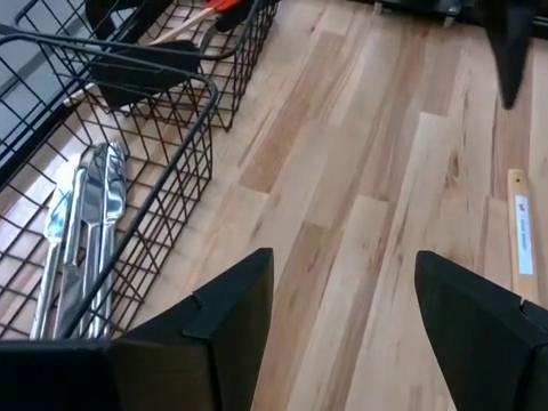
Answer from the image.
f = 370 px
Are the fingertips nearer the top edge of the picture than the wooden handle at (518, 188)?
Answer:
No.
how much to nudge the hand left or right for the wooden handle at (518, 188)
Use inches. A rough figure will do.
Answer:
The off-center distance of the wooden handle at (518, 188) from the gripper centerline is 8 inches to the right.
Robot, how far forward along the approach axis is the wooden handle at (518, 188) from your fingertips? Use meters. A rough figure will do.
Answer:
Along the tool axis, the wooden handle at (518, 188) sits beyond the tool tip by 0.29 meters.
